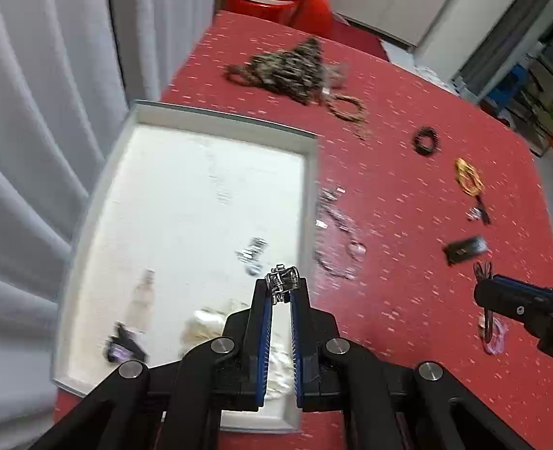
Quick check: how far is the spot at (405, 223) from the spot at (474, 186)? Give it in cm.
Roughly 18.2 cm.
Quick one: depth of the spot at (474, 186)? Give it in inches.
Around 15.7 in.
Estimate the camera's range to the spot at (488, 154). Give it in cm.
The camera is 45.0 cm from the spot at (488, 154).
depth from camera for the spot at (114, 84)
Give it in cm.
Maybe 44.4 cm.
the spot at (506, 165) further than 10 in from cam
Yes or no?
Yes.
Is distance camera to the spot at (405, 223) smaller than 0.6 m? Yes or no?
Yes.
